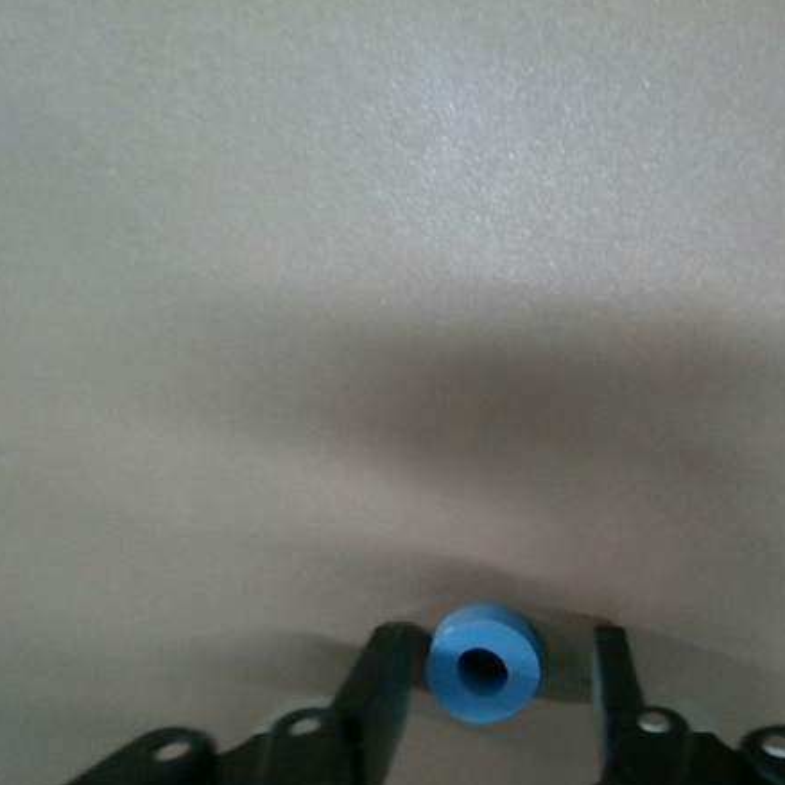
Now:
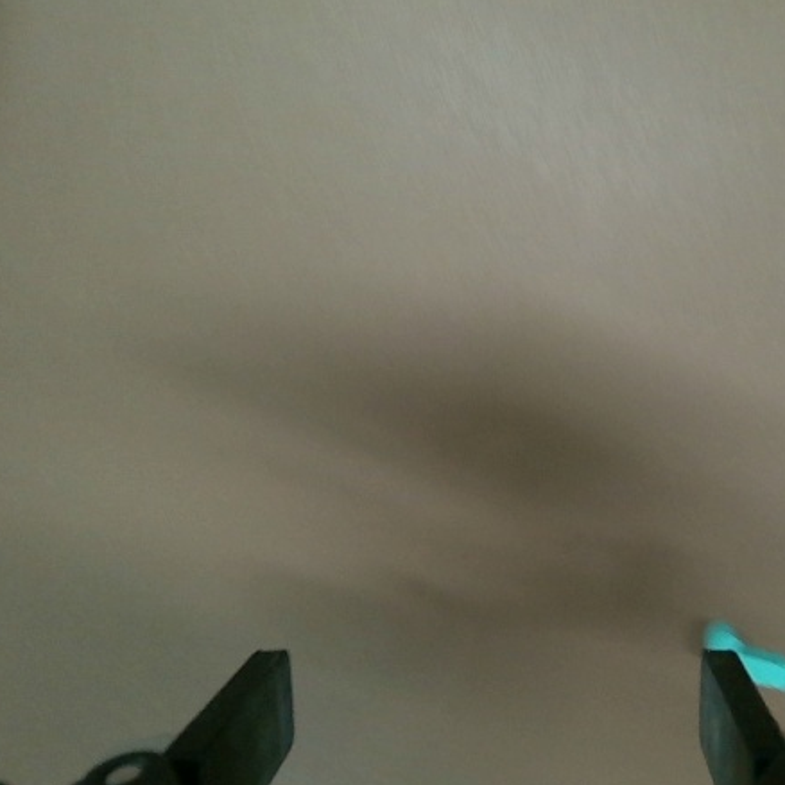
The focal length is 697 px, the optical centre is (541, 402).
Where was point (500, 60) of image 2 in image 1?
[126, 386]
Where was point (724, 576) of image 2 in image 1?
out of view
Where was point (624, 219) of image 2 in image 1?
[338, 559]
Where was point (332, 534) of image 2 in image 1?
out of view
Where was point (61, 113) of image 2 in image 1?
out of view
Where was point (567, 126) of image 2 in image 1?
[233, 454]
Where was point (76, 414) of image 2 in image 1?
out of view
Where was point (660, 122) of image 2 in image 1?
[357, 429]
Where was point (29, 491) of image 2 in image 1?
out of view
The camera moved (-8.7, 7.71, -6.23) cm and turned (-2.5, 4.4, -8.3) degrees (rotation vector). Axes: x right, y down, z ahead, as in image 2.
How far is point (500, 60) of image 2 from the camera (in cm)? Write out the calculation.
Match in image 1: (126, 386)
Lens distortion: small
With the camera's turn undone = (126, 386) rotated by (2.5, -4.4, 8.3) degrees = (58, 287)
Shift in x = 58 - 500 = -442 px
Pixels from centre = 58 - 541 = -483 px
Depth = (focal length · move right - pixels from centre · move ahead) / shift = (697 · (-8.7) - (-483) · (-6.23)) / (-442) = (-6063.9 - 3009.09) / (-442) = -9072.99 / (-442) = 20.5 cm
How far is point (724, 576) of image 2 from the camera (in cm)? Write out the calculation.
Match in image 1: out of view, so can't triangulate
Depth ≈ 24.2 cm
